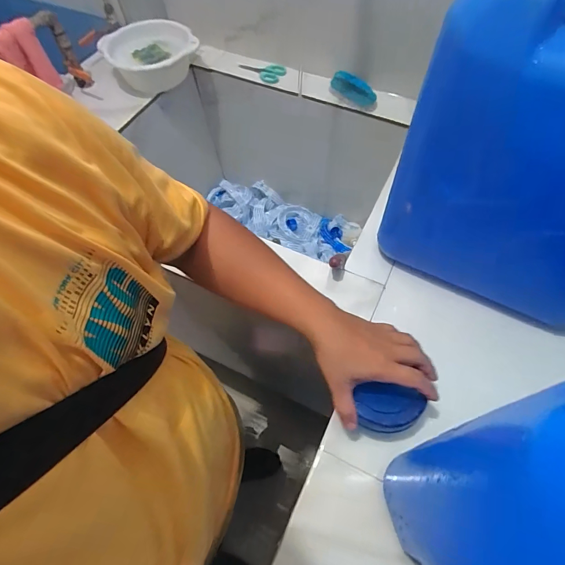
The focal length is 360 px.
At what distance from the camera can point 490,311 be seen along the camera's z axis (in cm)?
56.6

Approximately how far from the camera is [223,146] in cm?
115.5

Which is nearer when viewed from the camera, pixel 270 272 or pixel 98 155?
pixel 98 155

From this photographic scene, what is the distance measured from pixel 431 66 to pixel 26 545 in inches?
19.90

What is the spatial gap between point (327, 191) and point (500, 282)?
75.1 centimetres

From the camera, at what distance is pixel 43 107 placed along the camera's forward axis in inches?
9.01

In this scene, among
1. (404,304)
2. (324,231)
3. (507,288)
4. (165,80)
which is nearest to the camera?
(507,288)

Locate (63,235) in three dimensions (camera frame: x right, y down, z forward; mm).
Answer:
(-140, -30, 232)

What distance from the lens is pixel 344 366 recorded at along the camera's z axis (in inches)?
16.91

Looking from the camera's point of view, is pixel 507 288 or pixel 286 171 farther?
pixel 286 171

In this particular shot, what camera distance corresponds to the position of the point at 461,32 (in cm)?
33.5

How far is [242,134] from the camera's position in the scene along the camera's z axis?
3.638 ft

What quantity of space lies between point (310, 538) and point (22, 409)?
376mm

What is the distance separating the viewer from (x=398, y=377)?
428mm

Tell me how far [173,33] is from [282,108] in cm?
31.6

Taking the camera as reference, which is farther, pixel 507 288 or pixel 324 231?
pixel 324 231

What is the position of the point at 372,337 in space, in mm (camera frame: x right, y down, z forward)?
(113, 69, 453)

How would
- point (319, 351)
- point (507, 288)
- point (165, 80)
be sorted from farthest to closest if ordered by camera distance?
point (165, 80) > point (507, 288) > point (319, 351)

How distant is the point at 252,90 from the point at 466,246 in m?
0.734

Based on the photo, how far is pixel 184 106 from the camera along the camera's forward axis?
3.482 feet

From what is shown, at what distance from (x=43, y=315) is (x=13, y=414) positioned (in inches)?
2.16

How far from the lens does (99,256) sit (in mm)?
257

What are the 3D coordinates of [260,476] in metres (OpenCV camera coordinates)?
(-0.079, 0.705, 1.318)
